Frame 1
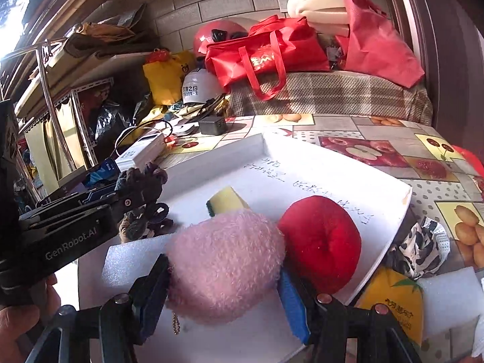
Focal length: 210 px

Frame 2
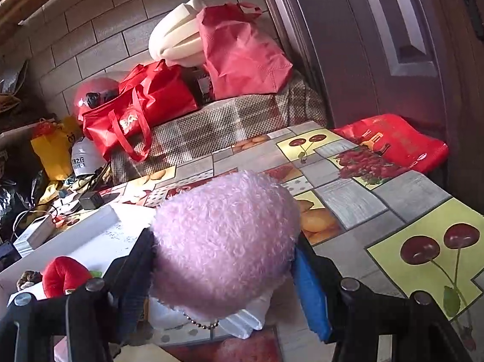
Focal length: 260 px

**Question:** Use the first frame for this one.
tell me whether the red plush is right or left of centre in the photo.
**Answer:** Right.

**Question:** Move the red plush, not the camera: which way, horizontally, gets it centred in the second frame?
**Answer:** Right.

